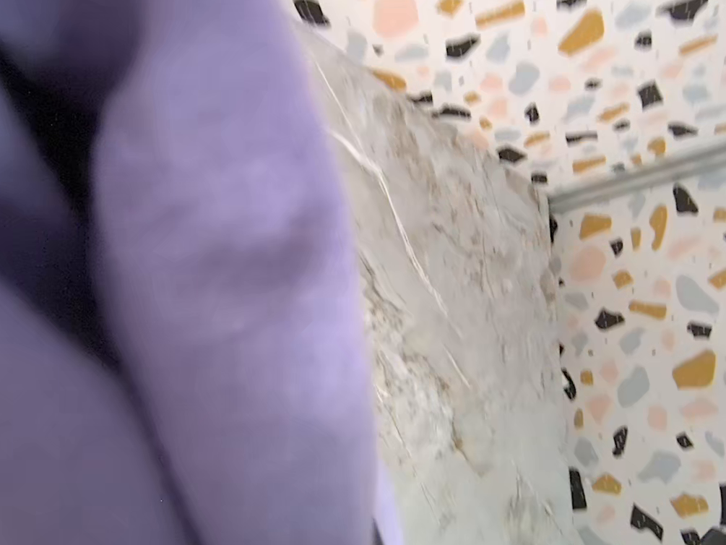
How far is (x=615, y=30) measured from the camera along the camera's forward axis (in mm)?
540

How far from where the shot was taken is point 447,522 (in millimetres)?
530

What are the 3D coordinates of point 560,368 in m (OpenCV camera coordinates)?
(0.297, 0.135, 0.778)

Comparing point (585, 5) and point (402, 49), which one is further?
point (402, 49)

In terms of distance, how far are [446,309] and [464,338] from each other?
0.043 m

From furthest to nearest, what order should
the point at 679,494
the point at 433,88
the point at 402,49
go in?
the point at 679,494 > the point at 433,88 > the point at 402,49

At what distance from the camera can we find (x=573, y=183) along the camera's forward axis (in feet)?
2.814

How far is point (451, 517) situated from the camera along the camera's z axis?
536 mm

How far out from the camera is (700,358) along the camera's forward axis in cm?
70.9

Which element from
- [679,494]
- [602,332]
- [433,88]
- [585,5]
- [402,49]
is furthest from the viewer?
[602,332]

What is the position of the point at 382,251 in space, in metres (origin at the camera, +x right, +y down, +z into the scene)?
(0.018, -0.022, 0.519)

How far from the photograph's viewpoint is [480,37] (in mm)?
547

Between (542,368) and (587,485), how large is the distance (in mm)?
188

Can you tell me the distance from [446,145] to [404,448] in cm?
35.7

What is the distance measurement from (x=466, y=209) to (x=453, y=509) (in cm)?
33.3

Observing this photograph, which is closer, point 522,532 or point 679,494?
point 522,532

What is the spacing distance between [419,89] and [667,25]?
0.271 m

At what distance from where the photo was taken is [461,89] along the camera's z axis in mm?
634

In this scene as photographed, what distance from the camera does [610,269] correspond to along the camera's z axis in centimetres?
80.3

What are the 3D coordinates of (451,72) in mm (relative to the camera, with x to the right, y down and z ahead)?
(107, -233, 602)

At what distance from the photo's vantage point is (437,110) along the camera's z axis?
665 millimetres

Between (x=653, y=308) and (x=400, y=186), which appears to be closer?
(x=400, y=186)

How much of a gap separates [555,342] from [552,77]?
1.216 ft
